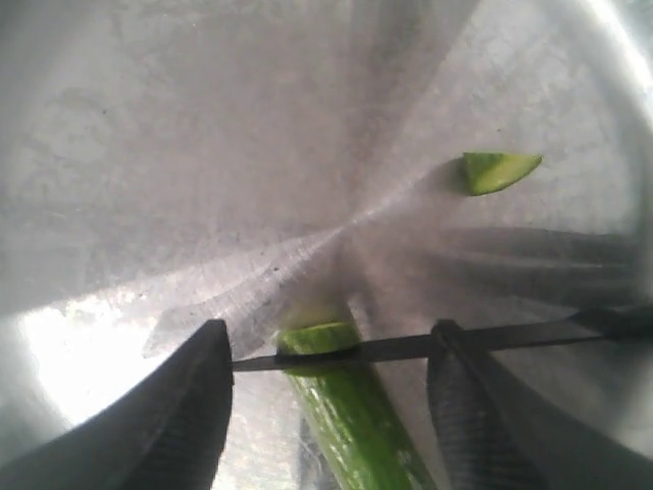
Quick one: lateral offset from the jaws to the point @ (204, 154) in m? Leave out the unit. Positive means left. Answer: 0.041
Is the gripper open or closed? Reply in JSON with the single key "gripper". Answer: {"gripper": "open"}
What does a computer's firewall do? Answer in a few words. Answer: Filters network traffic to block threats.
Left/right offset of the vegetable @ (343, 408) with respect to the end effector in m? Leave out the unit. Use signs: + is left. Answer: -0.004
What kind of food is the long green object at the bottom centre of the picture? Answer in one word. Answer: Vegetable
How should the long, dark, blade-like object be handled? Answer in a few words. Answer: Carefully, avoiding any sharp edge.
